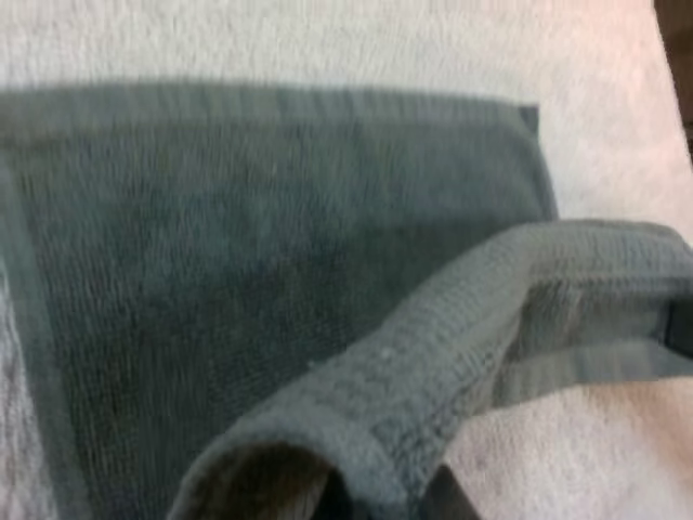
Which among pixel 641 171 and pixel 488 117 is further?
pixel 641 171

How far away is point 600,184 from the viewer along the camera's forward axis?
33.6cm

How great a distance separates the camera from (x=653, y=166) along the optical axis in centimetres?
38.4

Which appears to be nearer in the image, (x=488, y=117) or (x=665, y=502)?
(x=488, y=117)

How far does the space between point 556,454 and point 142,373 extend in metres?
0.230

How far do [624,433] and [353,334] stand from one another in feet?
0.814

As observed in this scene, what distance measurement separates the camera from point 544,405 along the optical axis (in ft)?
0.734

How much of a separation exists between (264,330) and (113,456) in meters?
0.035

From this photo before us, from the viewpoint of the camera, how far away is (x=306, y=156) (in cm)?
20.4

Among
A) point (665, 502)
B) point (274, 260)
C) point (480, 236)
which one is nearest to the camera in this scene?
point (274, 260)

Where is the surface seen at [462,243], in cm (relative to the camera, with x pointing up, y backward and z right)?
(1.1, -25.1, 3.9)

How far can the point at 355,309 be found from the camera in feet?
0.473

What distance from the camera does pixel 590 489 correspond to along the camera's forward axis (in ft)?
1.025

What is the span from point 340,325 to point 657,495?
300mm

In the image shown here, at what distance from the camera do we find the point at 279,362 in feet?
0.422

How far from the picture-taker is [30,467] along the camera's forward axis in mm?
145

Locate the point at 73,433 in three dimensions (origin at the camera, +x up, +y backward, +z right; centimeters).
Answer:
(-2.5, -10.3, -4.4)
